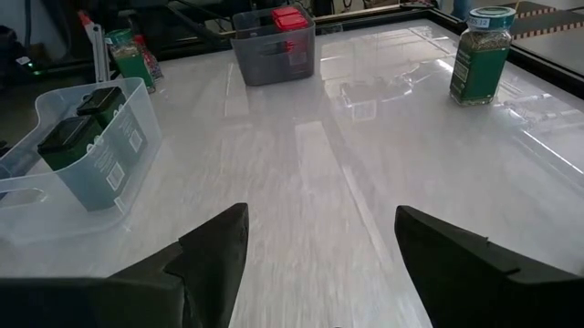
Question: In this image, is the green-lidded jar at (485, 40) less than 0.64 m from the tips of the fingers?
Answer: Yes

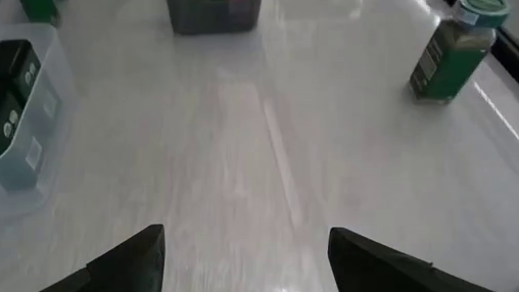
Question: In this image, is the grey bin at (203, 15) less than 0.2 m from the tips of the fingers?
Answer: No

